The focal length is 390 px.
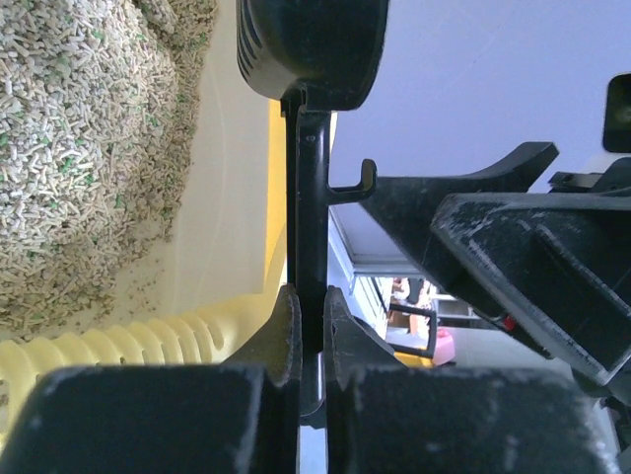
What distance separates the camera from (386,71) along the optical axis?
0.432 meters

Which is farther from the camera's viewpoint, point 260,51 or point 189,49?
point 189,49

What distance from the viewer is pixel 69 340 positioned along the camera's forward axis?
16.0cm

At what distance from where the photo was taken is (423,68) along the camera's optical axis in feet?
1.372

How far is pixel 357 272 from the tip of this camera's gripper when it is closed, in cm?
56.8

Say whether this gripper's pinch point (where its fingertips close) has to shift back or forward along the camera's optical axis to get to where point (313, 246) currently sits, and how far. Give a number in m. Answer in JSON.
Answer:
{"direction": "back", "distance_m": 0.024}

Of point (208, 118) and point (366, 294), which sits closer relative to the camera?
point (208, 118)

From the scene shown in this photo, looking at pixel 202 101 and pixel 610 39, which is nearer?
pixel 202 101

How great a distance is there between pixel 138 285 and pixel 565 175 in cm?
28.2

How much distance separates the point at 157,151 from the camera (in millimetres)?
283

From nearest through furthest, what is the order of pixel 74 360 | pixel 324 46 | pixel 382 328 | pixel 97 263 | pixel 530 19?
1. pixel 324 46
2. pixel 74 360
3. pixel 97 263
4. pixel 530 19
5. pixel 382 328

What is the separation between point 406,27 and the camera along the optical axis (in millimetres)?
388

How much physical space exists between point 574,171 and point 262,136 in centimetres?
40.8

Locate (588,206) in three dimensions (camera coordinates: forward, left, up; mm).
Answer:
(123, -87, 11)

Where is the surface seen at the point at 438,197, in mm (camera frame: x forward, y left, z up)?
(191, -59, 21)

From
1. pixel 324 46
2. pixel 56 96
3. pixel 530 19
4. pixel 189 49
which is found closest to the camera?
pixel 324 46

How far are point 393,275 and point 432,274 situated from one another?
508mm

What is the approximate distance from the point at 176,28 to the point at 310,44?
0.845 feet

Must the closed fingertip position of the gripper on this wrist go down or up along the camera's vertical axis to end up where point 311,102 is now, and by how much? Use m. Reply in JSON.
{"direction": "up", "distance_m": 0.052}

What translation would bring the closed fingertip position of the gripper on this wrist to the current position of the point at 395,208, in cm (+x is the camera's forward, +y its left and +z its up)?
(3.6, -3.9, 3.3)

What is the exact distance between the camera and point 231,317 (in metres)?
0.244

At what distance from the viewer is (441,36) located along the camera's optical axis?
38.6 centimetres

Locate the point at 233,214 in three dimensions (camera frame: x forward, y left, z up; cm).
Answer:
(29.3, 6.5, 1.9)

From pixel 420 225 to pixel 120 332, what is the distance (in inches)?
6.06

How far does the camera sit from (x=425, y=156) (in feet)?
1.680

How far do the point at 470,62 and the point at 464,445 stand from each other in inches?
17.62

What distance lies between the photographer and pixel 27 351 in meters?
0.143
